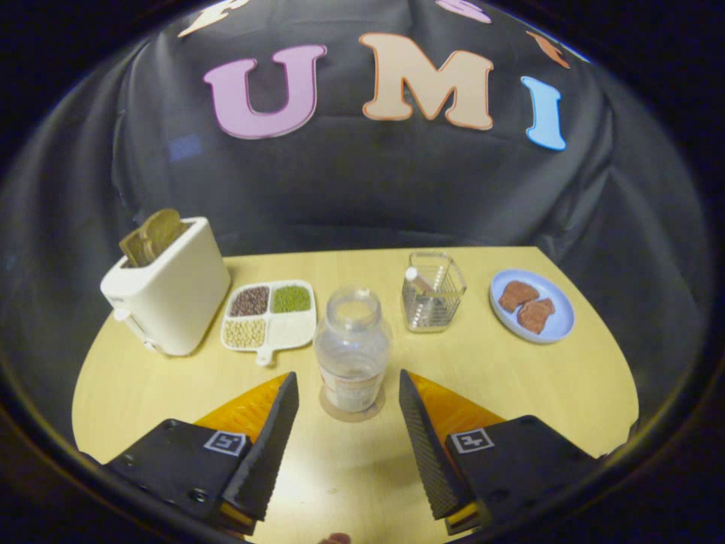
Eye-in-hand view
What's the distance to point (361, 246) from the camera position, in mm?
690 mm
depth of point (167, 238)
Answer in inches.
11.2 in
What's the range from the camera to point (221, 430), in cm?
6.7 cm
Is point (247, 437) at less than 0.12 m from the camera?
yes
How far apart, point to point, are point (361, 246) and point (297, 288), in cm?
31.5 cm
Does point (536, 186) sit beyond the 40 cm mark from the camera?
yes
